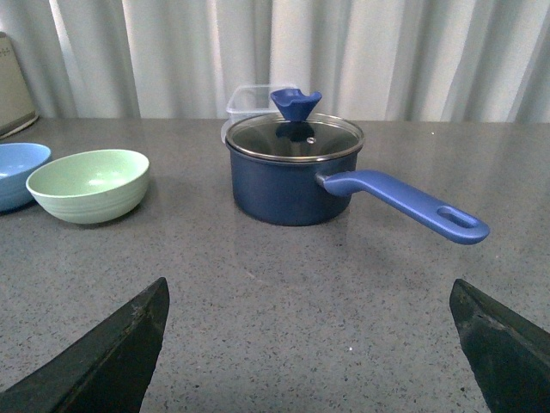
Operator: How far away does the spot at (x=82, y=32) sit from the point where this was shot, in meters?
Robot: 0.709 meters.
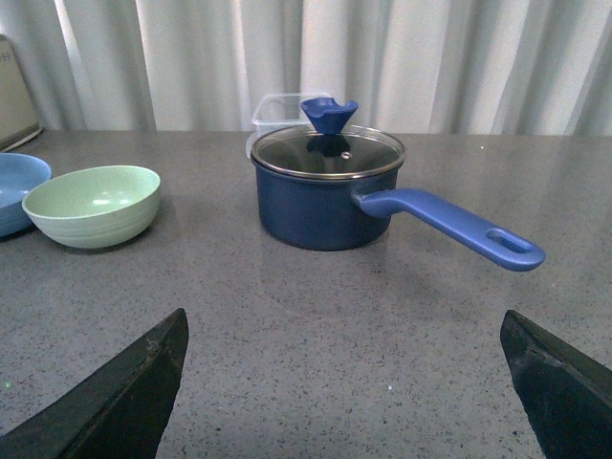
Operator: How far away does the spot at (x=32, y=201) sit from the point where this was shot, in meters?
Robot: 0.389 meters.
